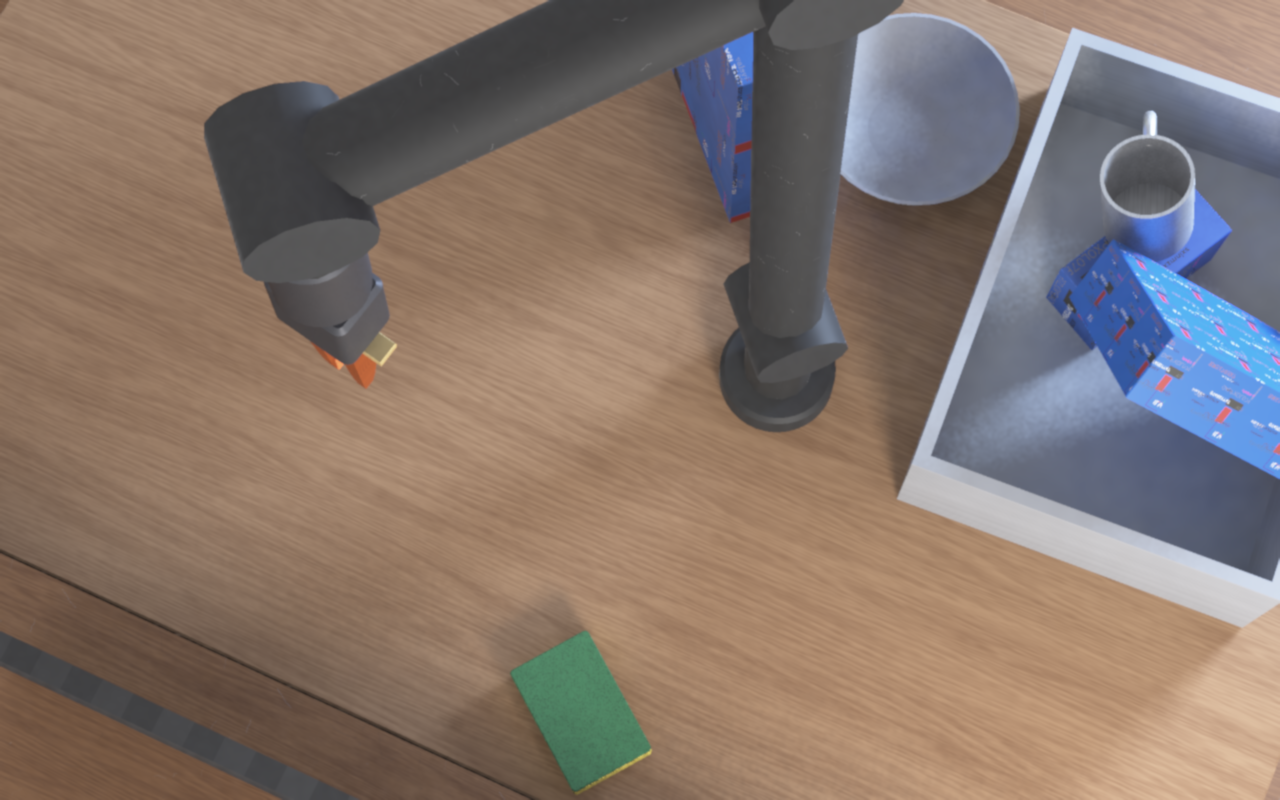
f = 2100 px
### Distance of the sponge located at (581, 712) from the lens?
The range from the camera to the sponge located at (581, 712) is 5.5 ft.

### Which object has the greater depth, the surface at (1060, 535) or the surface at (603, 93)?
Depth comparison of the surface at (1060, 535) and the surface at (603, 93): the farther is the surface at (1060, 535).

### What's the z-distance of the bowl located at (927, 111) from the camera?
The bowl located at (927, 111) sits 6.1 ft from the camera.

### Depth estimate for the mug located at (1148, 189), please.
From the lens, the mug located at (1148, 189) is about 5.7 ft away.

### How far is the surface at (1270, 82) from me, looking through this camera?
Along the camera's viewing axis, the surface at (1270, 82) is 9.1 ft out.

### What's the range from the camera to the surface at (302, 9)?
The distance between the camera and the surface at (302, 9) comes out to 6.2 ft.

